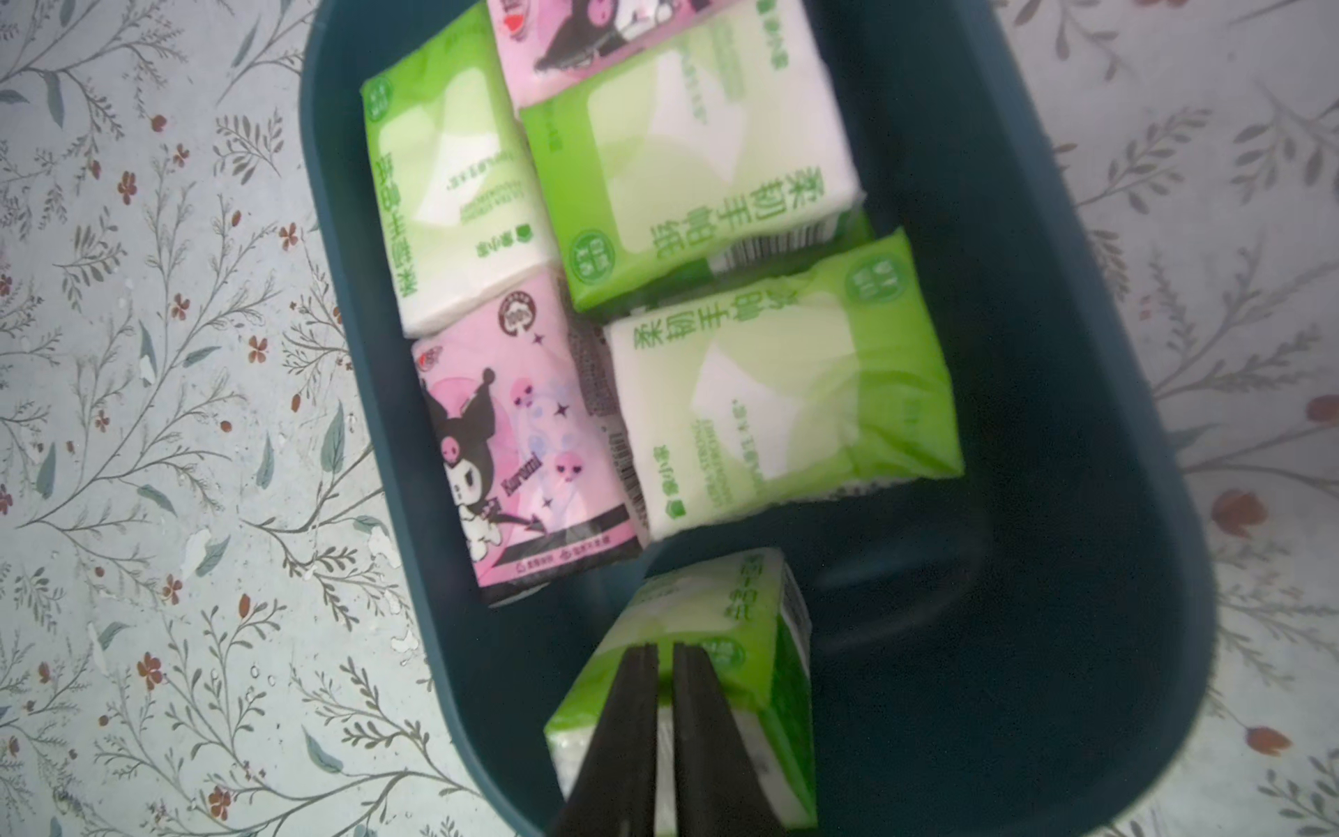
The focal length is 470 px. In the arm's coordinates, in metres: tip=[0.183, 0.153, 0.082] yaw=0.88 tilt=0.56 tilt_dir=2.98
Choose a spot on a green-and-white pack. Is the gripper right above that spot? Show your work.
Green-and-white pack: pixel (694, 164)
Going straight down, the gripper lands at: (728, 568)
Gap right in the picture ~ 0.002 m
Gap up in the picture ~ 0.104 m
Picture right, in the arm's axes = (cos(yaw), sin(yaw)) = (cos(0.88), sin(0.88)) = (0.637, 0.771)
Picture up, in the arm's axes = (-sin(yaw), cos(yaw)) = (-0.771, 0.637)
Move = gap right * picture right + gap up * picture up = 0.002 * (0.637, 0.771) + 0.104 * (-0.771, 0.637) = (-0.079, 0.068) m
Target = tip + move = (0.183, 0.153) + (-0.079, 0.068) = (0.104, 0.221) m
Distance to move = sqrt((-0.079)**2 + 0.068**2) = 0.104 m
Lined up (within 0.02 m)? 0.104 >= 0.02, so no
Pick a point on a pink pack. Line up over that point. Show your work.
Pink pack: pixel (513, 370)
Going straight down, the gripper lands at: (728, 568)
Gap right in the picture ~ -0.045 m
Gap up in the picture ~ 0.060 m
Picture right, in the arm's axes = (cos(yaw), sin(yaw)) = (cos(0.88), sin(0.88)) = (0.637, 0.771)
Picture up, in the arm's axes = (-sin(yaw), cos(yaw)) = (-0.771, 0.637)
Move = gap right * picture right + gap up * picture up = -0.045 * (0.637, 0.771) + 0.060 * (-0.771, 0.637) = (-0.075, 0.004) m
Target = tip + move = (0.183, 0.153) + (-0.075, 0.004) = (0.108, 0.157) m
Distance to move = sqrt((-0.075)**2 + 0.004**2) = 0.075 m
Lined up to begin with (within 0.02 m)? 0.075 >= 0.02, so no
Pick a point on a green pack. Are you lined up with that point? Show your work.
Green pack: pixel (788, 390)
Going straight down, the gripper lands at: (728, 568)
Gap right in the picture ~ 0.023 m
Gap up in the picture ~ 0.055 m
Picture right, in the arm's axes = (cos(yaw), sin(yaw)) = (cos(0.88), sin(0.88)) = (0.637, 0.771)
Picture up, in the arm's axes = (-sin(yaw), cos(yaw)) = (-0.771, 0.637)
Move = gap right * picture right + gap up * picture up = 0.023 * (0.637, 0.771) + 0.055 * (-0.771, 0.637) = (-0.028, 0.053) m
Target = tip + move = (0.183, 0.153) + (-0.028, 0.053) = (0.155, 0.206) m
Distance to move = sqrt((-0.028)**2 + 0.053**2) = 0.060 m
Lined up (within 0.02 m)? 0.060 >= 0.02, so no
